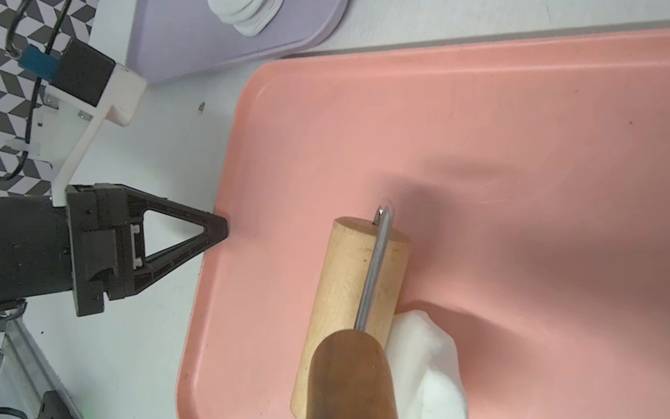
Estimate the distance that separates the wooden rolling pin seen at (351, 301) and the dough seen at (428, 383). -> 1.8 inches
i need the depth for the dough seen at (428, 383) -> 6.8 inches
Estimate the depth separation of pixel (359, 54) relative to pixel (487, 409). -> 2.8 inches
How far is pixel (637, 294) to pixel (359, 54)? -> 7.3 inches
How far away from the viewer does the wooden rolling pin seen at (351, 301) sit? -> 6.8 inches
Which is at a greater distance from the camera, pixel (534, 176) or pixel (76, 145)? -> pixel (76, 145)
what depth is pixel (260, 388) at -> 10.5 inches
